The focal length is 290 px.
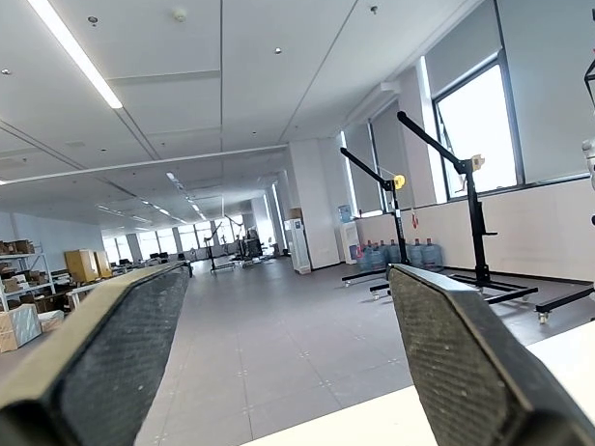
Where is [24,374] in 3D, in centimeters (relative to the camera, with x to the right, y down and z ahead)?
(-4.8, 2.6, 4.8)

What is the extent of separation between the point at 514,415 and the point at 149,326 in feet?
0.264

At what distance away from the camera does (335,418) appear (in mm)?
360

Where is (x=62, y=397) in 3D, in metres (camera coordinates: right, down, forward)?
(-0.041, 0.030, 0.048)

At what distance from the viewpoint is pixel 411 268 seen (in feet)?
0.288

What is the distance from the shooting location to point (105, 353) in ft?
0.195

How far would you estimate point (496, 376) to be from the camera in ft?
0.173

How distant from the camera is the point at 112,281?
7.0 cm

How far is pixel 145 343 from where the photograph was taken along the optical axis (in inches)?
2.83

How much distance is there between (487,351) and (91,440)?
81 mm

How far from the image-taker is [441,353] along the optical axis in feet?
0.223

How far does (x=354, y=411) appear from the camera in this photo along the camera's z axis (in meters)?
0.367

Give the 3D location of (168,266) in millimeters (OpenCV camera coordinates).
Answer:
(-38, 13, 85)

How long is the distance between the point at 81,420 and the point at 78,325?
0.059ft

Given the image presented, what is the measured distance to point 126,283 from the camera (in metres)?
0.069

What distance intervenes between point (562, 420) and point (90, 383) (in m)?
0.085
